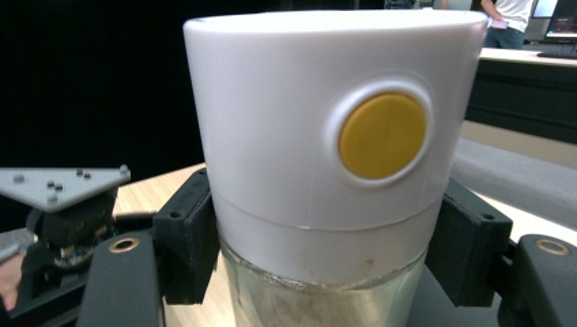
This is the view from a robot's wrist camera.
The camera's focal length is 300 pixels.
Would a 29 millimetres slot accommodate the yellow round button at x=383, y=135 widthwise?
yes

